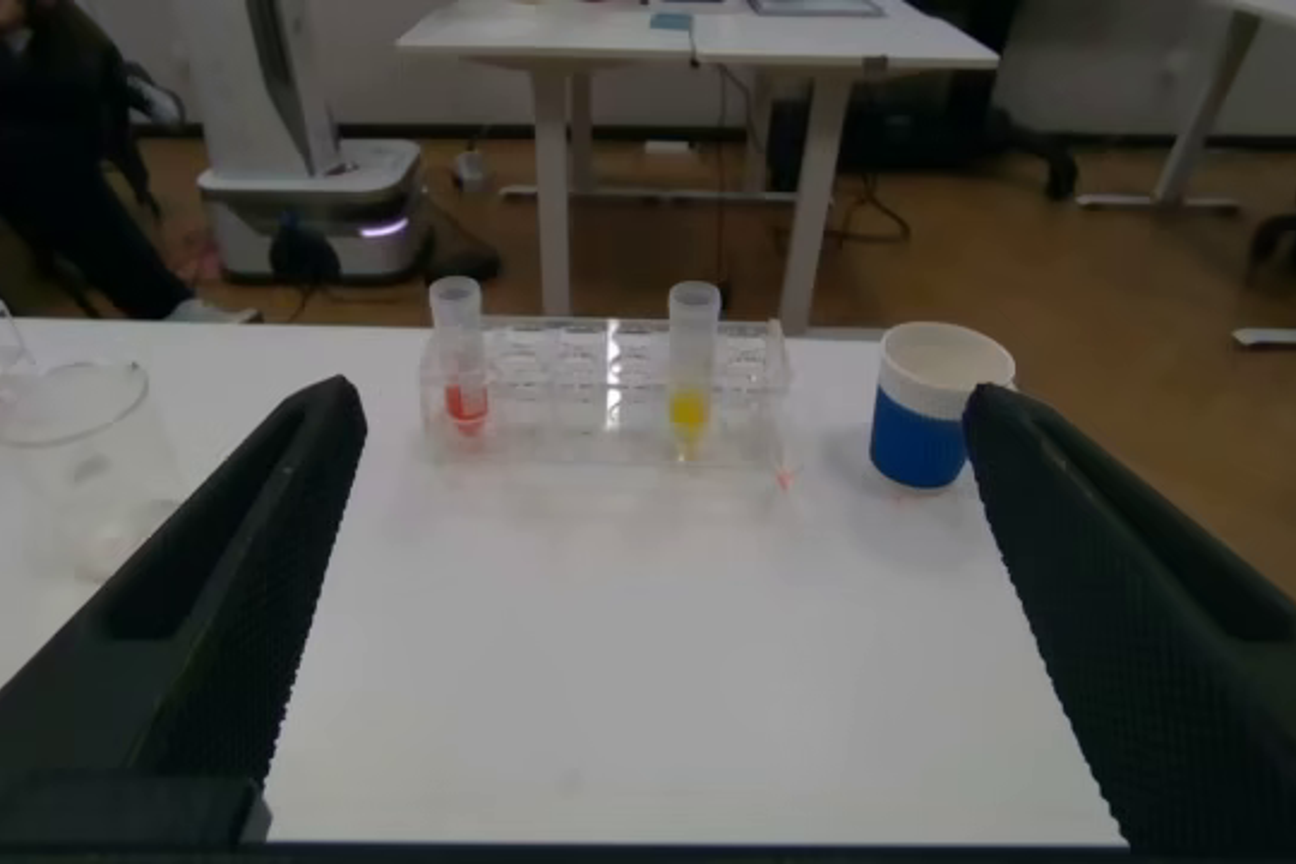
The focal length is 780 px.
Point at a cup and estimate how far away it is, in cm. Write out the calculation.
Position in the image: (944, 358)
Opposite edges: (931, 488), (954, 324)
Size in the image = √((954 − 931)² + (488 − 324)²) = 166 px
Physical size ≈ 10.5 cm
Distance from the camera = focal length × physical size / size in the image = 780 × 10.5 / 166 = 49.3 cm
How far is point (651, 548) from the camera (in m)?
0.473
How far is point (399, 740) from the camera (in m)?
0.373
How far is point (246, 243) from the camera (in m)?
2.187
